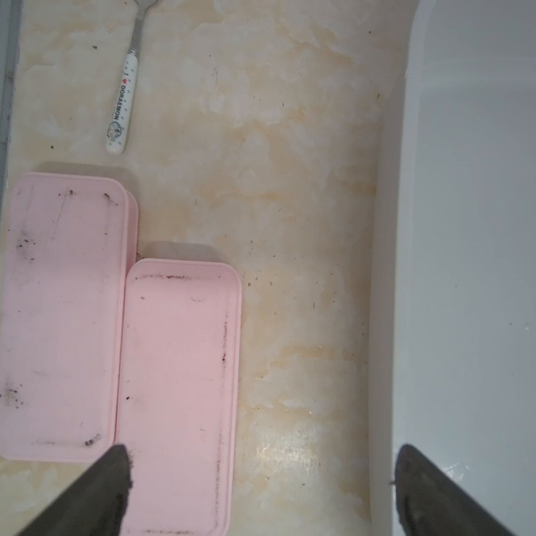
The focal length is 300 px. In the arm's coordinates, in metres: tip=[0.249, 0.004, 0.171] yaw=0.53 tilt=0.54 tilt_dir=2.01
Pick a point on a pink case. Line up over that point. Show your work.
Pink case: pixel (181, 394)
Going straight down, the gripper lands at: (243, 359)
Gap right in the picture ≈ -0.047 m
Gap up in the picture ≈ -0.020 m
Picture right, in the arm's axes = (cos(yaw), sin(yaw)) = (cos(0.53), sin(0.53)) = (0.863, 0.506)
Picture up, in the arm's axes = (-sin(yaw), cos(yaw)) = (-0.506, 0.863)
Move = gap right × picture right + gap up × picture up = -0.047 × (0.863, 0.506) + (-0.020) × (-0.506, 0.863) = (-0.030, -0.041) m
Target = tip + move = (0.249, 0.004) + (-0.030, -0.041) = (0.219, -0.037) m
Length of the move = √((-0.030)² + (-0.041)²) = 0.051 m
Lined up before the move (within 0.02 m)? 0.051 ≥ 0.02, so no
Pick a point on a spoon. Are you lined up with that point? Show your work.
Spoon: pixel (123, 99)
Going straight down, the gripper lands at: (243, 359)
Gap right in the picture ≈ -0.101 m
Gap up in the picture ≈ 0.207 m
Picture right, in the arm's axes = (cos(yaw), sin(yaw)) = (cos(0.53), sin(0.53)) = (0.863, 0.506)
Picture up, in the arm's axes = (-sin(yaw), cos(yaw)) = (-0.506, 0.863)
Move = gap right × picture right + gap up × picture up = -0.101 × (0.863, 0.506) + 0.207 × (-0.506, 0.863) = (-0.192, 0.128) m
Target = tip + move = (0.249, 0.004) + (-0.192, 0.128) = (0.057, 0.132) m
Length of the move = √((-0.192)² + 0.128²) = 0.231 m
Lined up (within 0.02 m)? 0.231 ≥ 0.02, so no
